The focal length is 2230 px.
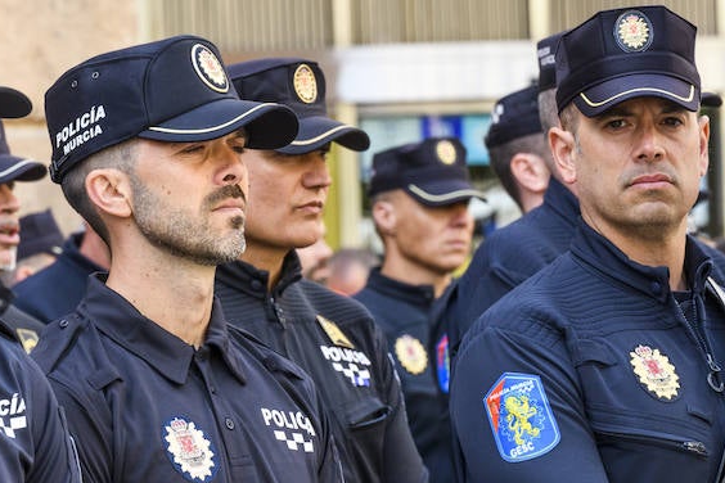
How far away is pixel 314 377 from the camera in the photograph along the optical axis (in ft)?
16.1

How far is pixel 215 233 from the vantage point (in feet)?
13.4

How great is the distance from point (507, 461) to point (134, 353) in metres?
0.70

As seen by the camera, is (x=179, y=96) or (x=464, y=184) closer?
(x=179, y=96)

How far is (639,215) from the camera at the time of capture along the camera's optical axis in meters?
4.18

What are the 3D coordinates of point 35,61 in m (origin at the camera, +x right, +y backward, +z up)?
(-1.21, -8.28, 0.67)

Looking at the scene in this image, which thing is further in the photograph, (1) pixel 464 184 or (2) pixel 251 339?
(1) pixel 464 184

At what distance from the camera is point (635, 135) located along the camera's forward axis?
4285mm

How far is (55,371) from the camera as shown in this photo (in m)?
3.97

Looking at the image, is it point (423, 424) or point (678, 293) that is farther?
point (423, 424)

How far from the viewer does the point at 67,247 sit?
6.33 metres

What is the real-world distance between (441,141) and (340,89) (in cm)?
341

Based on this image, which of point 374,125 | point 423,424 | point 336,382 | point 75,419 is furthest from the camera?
point 374,125

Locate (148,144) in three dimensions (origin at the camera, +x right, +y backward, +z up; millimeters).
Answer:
(-394, -4114, 179)

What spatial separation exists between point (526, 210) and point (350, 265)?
285cm

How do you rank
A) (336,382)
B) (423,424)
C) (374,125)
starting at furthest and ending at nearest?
(374,125) → (423,424) → (336,382)

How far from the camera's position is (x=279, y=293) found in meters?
5.06

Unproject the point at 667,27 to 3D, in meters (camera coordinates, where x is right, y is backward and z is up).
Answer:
(0.60, -4.35, 0.42)

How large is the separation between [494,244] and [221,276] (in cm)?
125

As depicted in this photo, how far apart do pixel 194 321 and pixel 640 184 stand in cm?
88

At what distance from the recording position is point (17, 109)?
12.3ft

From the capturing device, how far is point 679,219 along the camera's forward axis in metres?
4.20

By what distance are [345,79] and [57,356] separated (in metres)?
7.01
